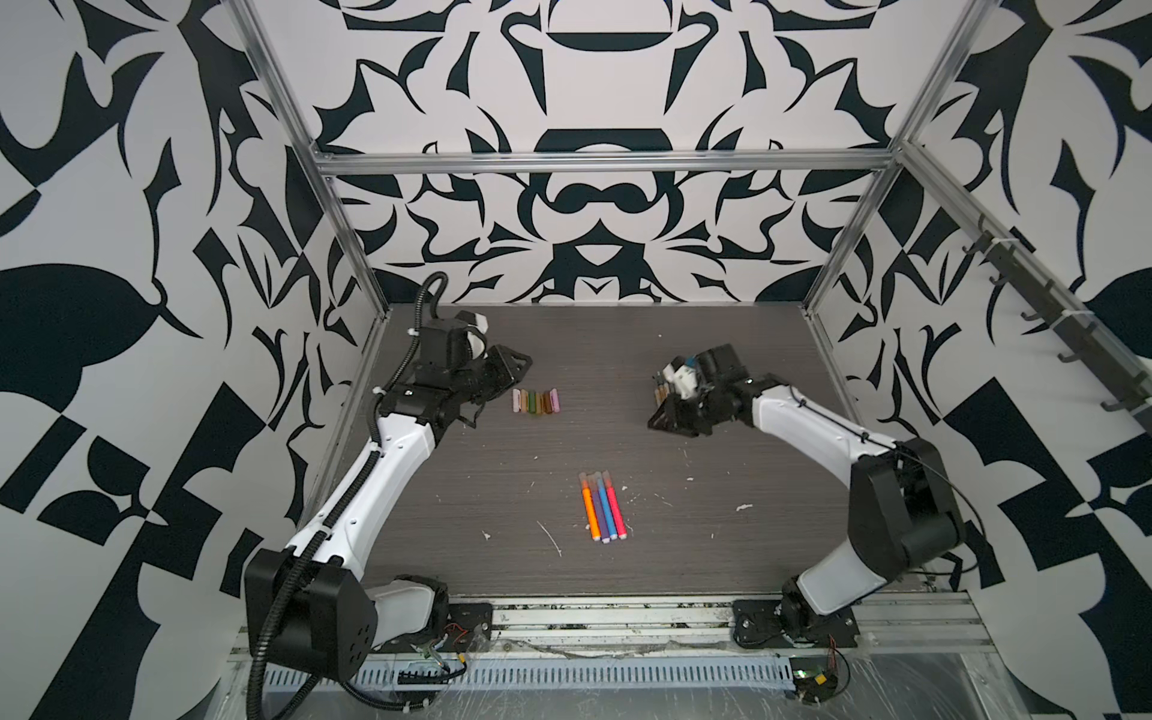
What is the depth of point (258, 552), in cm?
40.8
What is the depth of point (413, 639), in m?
0.685
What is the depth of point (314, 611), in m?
0.392
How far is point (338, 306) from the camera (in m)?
1.073
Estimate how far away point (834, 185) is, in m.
1.021
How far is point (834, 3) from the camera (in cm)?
75.7
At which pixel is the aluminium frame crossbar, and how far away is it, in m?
(465, 161), 0.958 m
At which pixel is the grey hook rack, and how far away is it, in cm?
(1088, 345), 55.9 cm
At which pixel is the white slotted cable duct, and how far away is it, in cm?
(720, 671), 71.8 cm
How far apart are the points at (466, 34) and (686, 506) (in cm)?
95.0
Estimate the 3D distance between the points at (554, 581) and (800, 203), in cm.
96.8
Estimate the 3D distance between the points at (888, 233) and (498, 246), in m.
0.885
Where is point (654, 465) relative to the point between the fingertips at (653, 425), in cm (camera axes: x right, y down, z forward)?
1.1, 9.1, 5.3
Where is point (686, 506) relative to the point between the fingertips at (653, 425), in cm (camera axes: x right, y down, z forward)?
6.6, 15.8, 0.2
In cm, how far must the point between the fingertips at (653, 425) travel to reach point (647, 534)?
20.3
